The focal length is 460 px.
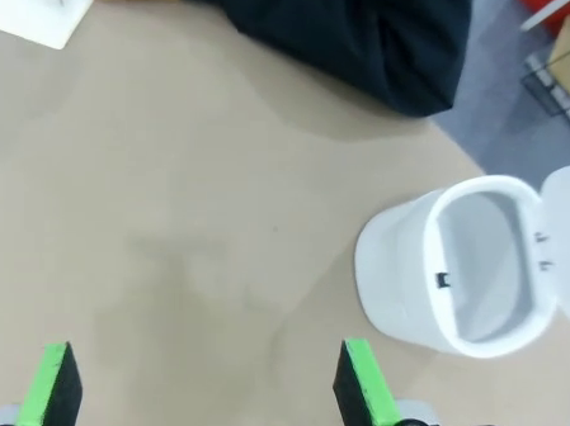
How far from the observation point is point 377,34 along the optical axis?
1.286ft

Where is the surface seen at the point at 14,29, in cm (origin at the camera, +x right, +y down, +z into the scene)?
(-27.2, -19.4, 38.9)

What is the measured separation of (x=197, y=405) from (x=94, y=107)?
11.49 inches

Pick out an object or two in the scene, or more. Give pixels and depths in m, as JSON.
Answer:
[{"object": "round white bin", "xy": [463, 263], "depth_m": 0.448}]

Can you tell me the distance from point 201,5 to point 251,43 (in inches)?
2.67

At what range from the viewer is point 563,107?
1.668 m

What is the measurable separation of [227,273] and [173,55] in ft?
0.710

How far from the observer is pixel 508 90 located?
1629 mm

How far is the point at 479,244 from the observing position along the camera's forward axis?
1.393 ft

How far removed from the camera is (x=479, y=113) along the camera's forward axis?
1577 mm

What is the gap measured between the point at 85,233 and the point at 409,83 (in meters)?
0.330

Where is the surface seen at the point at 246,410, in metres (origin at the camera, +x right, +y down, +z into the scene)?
(-0.033, 0.180, 0.393)

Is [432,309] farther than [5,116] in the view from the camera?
No

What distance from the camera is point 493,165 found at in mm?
1564

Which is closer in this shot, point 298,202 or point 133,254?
point 133,254

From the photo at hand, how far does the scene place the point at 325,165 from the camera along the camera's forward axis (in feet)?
1.445

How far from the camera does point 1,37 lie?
15.20 inches

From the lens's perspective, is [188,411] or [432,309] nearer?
[432,309]
